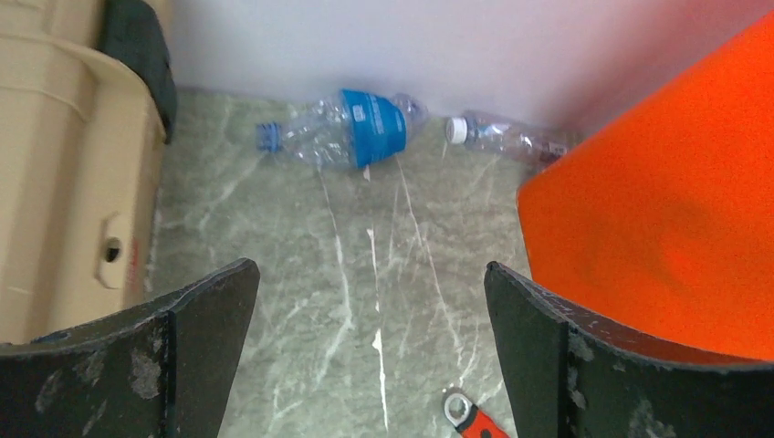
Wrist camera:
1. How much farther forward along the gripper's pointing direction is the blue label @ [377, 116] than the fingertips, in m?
0.296 m.
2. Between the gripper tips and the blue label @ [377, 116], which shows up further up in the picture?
The blue label @ [377, 116].
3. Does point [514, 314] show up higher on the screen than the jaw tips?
No.
